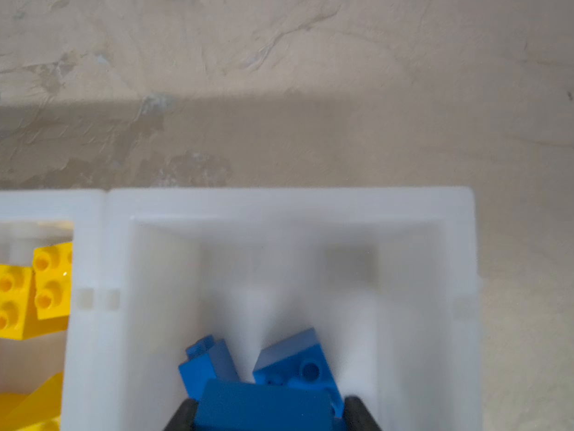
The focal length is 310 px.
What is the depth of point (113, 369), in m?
0.103
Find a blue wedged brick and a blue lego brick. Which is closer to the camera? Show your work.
Blue wedged brick: pixel (265, 430), depth ≈ 7.7 cm
Blue lego brick: pixel (209, 360), depth ≈ 14.3 cm
Comparison: 7.7 < 14.3
Closer: blue wedged brick
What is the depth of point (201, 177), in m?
0.187
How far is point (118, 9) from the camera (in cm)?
20.4
